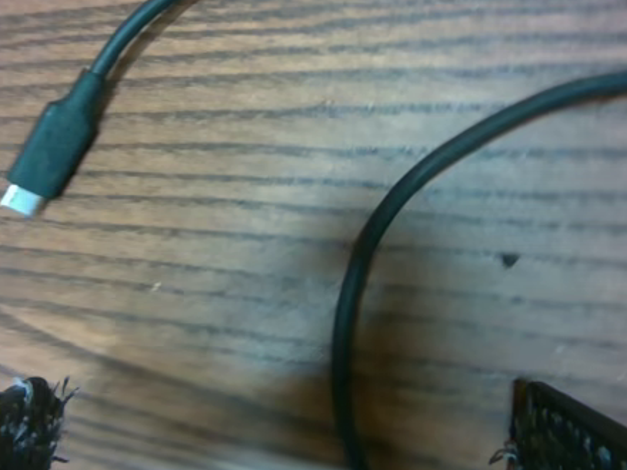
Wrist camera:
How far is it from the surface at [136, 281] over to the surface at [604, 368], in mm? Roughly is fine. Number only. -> 109
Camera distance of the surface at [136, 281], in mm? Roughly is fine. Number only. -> 115
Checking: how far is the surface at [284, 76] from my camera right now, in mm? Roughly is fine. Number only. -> 115
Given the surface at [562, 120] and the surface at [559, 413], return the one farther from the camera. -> surface at [562, 120]
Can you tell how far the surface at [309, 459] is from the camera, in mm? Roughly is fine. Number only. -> 106
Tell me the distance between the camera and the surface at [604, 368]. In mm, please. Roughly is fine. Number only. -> 100
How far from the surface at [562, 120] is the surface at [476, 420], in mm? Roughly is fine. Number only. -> 69
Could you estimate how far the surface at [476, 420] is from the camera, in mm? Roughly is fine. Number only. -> 102
